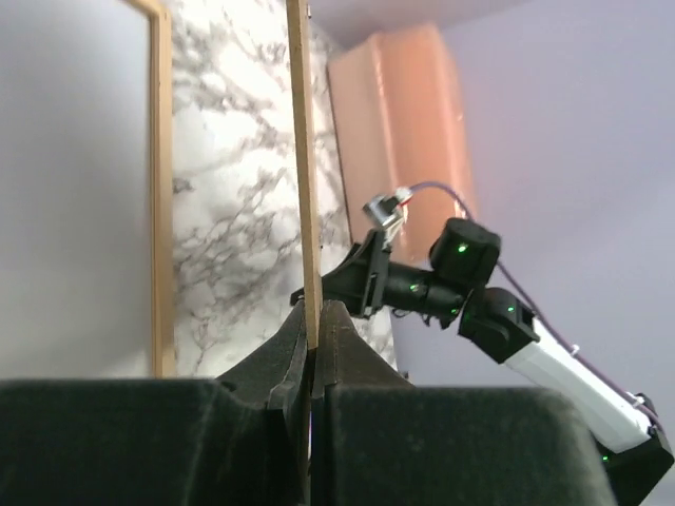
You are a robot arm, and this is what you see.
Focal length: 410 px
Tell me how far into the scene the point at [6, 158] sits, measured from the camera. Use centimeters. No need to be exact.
approximately 29 centimeters
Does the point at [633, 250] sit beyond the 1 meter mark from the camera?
nope
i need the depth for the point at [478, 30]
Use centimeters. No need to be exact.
approximately 84 centimeters
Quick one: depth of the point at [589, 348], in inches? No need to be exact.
approximately 32 inches
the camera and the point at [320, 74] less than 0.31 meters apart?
nope
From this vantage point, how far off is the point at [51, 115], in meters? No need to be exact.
approximately 0.33 meters
